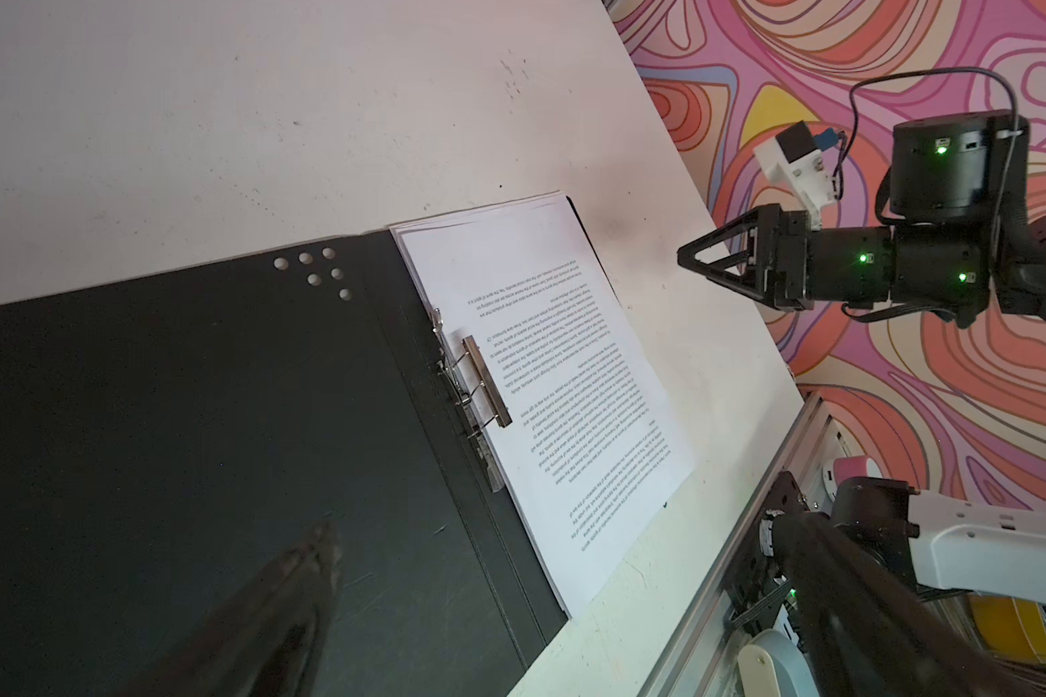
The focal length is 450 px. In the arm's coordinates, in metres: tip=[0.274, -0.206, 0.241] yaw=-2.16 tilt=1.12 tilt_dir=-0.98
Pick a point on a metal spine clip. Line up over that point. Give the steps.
Metal spine clip: pixel (448, 367)
Where the gripper would land: (303, 565)
Offset right in the picture ~ 0.070 m
Offset up in the picture ~ 0.122 m
Picture right, in the arm's axes = (cos(yaw), sin(yaw)) = (cos(-2.16), sin(-2.16)) = (-0.556, -0.831)
Picture up, in the arm's axes = (-sin(yaw), cos(yaw)) = (0.831, -0.556)
Move = offset right * picture right + offset up * picture up = 0.070 * (-0.556, -0.831) + 0.122 * (0.831, -0.556) = (0.062, -0.126) m
Target = tip + move = (0.274, -0.206) + (0.062, -0.126) = (0.336, -0.332) m
Distance to move = sqrt(0.062**2 + (-0.126)**2) = 0.140 m
Already lined up (within 0.02 m)? 0.140 >= 0.02, so no
